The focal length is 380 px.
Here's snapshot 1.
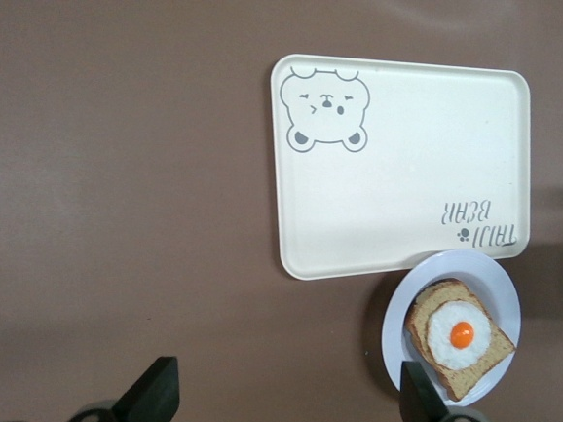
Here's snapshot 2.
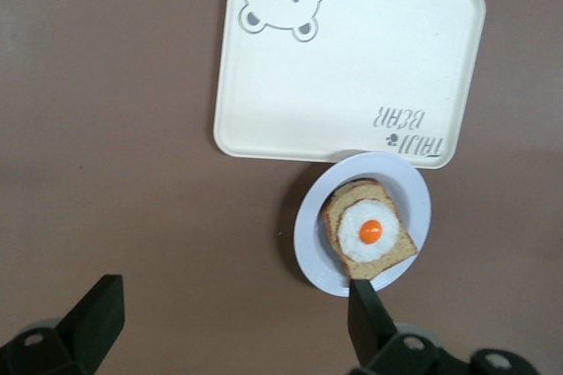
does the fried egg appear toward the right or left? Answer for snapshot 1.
right

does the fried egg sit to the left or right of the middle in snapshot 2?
right

